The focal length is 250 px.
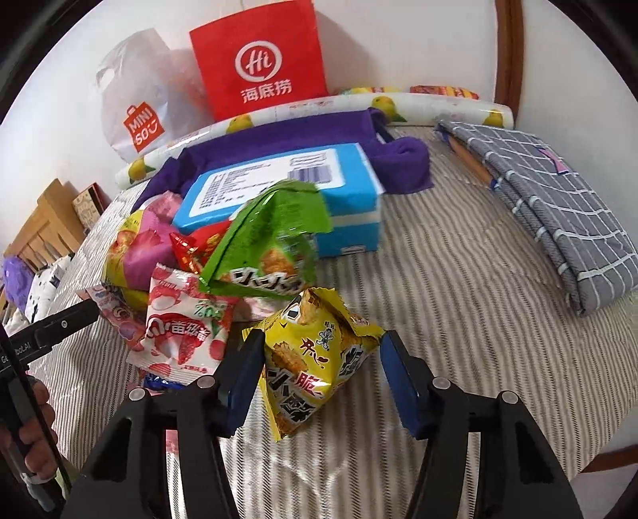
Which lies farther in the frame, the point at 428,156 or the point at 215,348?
the point at 428,156

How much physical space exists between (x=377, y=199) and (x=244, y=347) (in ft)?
0.385

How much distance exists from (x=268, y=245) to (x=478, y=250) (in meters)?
0.169

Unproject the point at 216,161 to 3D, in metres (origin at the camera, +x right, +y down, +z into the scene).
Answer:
(-0.178, -0.183, 0.351)

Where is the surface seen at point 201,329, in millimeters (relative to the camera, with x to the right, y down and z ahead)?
(-73, 34, 130)

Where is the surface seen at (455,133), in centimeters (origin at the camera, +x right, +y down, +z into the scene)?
(18.3, -19.3, 26.8)

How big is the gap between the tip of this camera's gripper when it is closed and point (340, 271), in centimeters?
6.3

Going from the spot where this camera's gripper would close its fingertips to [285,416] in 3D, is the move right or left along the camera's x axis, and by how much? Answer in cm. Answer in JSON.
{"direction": "left", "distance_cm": 1.9}

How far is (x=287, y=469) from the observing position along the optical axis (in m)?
0.100

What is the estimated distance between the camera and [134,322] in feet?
0.492

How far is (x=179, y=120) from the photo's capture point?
1.158ft

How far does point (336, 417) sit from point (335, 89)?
0.588m

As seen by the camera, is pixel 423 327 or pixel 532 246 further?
pixel 532 246

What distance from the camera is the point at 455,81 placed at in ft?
1.314

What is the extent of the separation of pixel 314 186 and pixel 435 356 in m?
0.120

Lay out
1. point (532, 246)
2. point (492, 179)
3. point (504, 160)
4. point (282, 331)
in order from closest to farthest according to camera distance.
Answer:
point (282, 331), point (532, 246), point (504, 160), point (492, 179)

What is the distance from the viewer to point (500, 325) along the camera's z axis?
0.134 metres

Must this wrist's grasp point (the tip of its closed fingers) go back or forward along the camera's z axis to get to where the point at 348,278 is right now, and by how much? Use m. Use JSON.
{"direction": "forward", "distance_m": 0.045}

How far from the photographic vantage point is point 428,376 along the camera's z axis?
77 millimetres

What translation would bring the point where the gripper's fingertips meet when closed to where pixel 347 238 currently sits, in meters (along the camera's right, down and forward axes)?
(0.016, -0.060, 0.045)

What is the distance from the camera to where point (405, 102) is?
0.333 m

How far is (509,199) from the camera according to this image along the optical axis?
202 millimetres

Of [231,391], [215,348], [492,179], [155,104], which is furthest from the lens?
[155,104]

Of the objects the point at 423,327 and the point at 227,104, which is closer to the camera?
the point at 423,327

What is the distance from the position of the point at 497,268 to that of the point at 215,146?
1.440 feet

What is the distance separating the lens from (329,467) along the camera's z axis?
0.099 meters
